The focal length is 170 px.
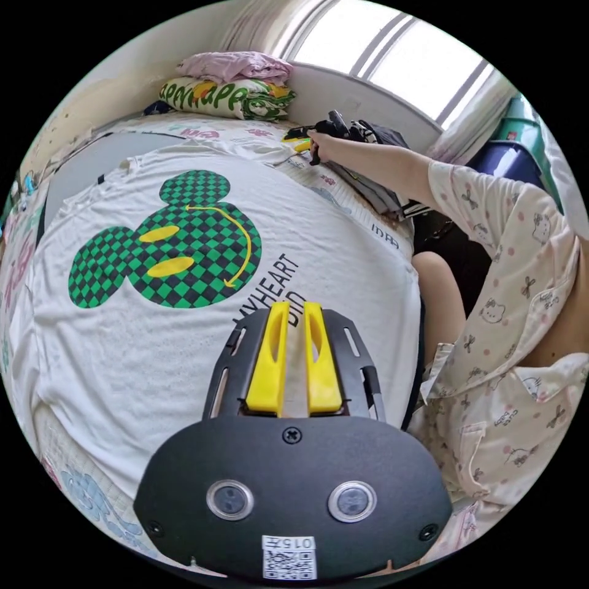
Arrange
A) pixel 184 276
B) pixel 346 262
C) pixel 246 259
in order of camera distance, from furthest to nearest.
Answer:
pixel 346 262
pixel 246 259
pixel 184 276

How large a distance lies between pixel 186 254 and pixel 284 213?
0.193m

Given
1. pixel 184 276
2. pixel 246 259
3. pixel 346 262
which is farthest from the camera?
pixel 346 262

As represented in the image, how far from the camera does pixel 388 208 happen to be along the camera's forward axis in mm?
527

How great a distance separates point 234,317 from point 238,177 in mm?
319

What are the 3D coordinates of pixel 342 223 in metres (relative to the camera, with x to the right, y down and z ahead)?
(0.105, -0.177, 0.364)

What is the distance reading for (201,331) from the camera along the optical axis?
0.174 metres

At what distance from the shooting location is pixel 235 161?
34.3cm

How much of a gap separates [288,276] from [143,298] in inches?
7.77

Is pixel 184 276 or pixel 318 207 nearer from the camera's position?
pixel 184 276

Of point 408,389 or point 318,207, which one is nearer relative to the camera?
point 408,389

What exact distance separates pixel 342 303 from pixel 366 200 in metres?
0.509

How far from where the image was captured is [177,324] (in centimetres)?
16.6

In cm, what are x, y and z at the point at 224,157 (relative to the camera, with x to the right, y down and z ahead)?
(-18.8, -37.4, 33.7)

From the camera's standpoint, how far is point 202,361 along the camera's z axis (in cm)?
16.1

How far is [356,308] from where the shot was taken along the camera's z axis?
0.885 ft

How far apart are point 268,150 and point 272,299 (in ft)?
2.042

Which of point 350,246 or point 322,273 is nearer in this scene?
point 322,273

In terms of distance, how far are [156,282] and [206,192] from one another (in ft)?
0.660

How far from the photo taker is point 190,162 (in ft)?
0.955

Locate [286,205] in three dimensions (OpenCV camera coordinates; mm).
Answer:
(-20, -194, 320)

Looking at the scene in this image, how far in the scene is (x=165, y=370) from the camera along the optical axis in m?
0.142

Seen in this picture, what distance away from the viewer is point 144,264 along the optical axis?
17.4 cm
